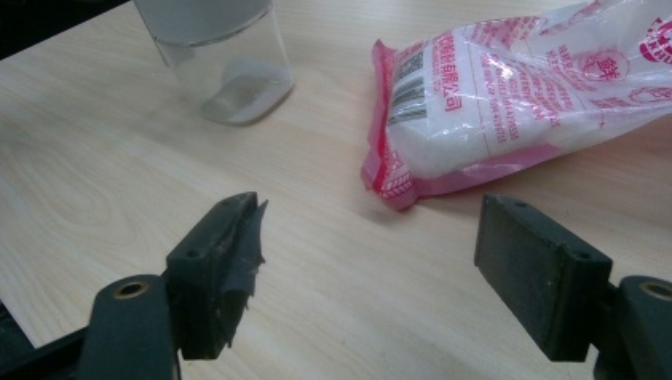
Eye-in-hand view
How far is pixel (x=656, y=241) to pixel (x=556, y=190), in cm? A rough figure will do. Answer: A string stretched from pixel (x=656, y=241) to pixel (x=556, y=190) would measure 5 cm.
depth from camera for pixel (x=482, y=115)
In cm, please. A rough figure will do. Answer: In camera coordinates, pixel (x=482, y=115) has a depth of 16 cm.
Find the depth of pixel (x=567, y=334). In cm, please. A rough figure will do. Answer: The range from the camera to pixel (x=567, y=334) is 7 cm.
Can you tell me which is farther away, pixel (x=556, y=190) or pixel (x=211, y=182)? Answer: Checking pixel (x=556, y=190) against pixel (x=211, y=182), the farther from the camera turns out to be pixel (x=211, y=182).
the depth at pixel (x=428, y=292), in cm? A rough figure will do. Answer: The distance from the camera to pixel (x=428, y=292) is 16 cm.
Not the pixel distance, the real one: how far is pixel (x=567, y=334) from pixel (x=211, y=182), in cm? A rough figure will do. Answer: The actual distance between pixel (x=567, y=334) and pixel (x=211, y=182) is close to 21 cm.
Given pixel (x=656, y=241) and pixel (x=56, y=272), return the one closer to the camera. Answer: When pixel (x=656, y=241) and pixel (x=56, y=272) are compared by distance to the camera, the closer is pixel (x=656, y=241).
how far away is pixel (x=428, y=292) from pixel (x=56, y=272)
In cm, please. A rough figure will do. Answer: The distance separating pixel (x=56, y=272) and pixel (x=428, y=292) is roughly 21 cm.
